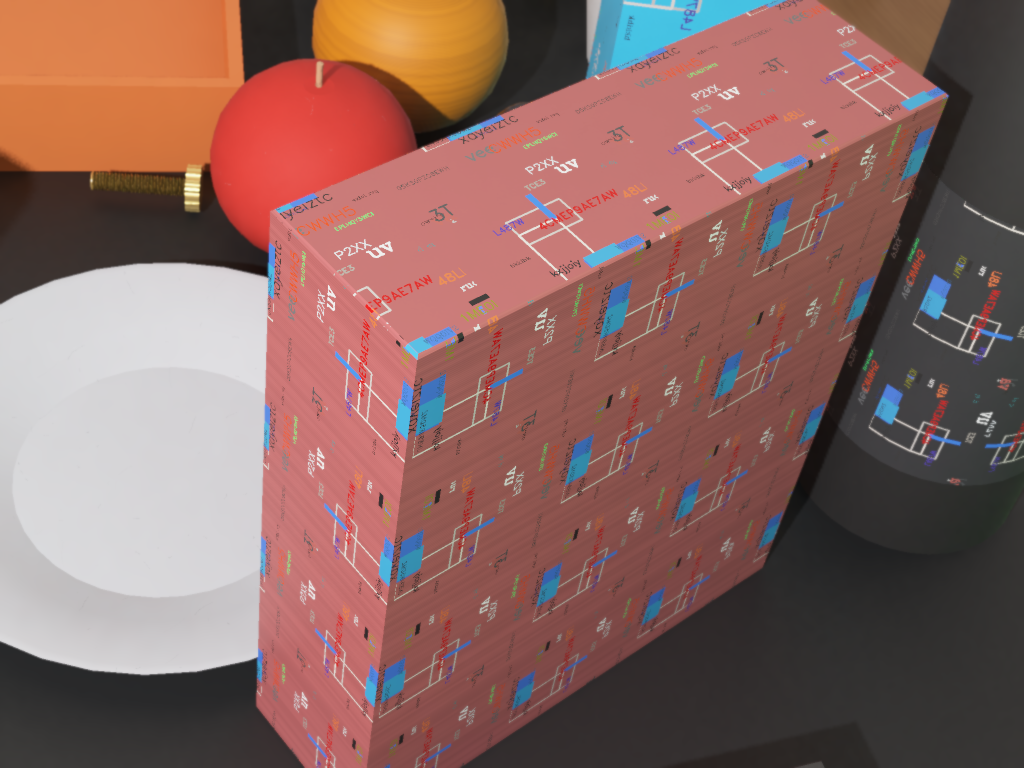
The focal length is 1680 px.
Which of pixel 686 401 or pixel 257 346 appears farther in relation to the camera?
pixel 257 346

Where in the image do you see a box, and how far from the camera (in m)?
(562, 377), 0.403 m

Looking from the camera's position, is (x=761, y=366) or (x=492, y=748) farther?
(x=492, y=748)

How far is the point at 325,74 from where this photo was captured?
0.638 metres

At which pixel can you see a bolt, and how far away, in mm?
(155, 185), 678 mm

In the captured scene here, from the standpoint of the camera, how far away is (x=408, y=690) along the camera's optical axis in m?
0.463

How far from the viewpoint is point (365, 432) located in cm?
38.9

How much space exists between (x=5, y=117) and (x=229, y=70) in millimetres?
91

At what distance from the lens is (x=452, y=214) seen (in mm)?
386

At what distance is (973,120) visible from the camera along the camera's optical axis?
491 mm

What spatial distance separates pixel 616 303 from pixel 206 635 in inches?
8.19

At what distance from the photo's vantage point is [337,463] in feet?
1.340

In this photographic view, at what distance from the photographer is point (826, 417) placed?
23.65 inches

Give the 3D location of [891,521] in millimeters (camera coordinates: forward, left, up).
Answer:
(602, -136, -49)

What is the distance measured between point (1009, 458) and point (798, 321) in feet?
0.467

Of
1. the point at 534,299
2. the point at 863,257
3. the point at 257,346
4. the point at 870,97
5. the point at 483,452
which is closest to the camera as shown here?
the point at 534,299

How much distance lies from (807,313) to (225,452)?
227 millimetres

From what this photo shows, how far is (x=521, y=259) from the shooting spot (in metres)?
0.379

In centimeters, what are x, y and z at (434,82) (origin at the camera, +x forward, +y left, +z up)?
(69.0, 3.2, 12.4)
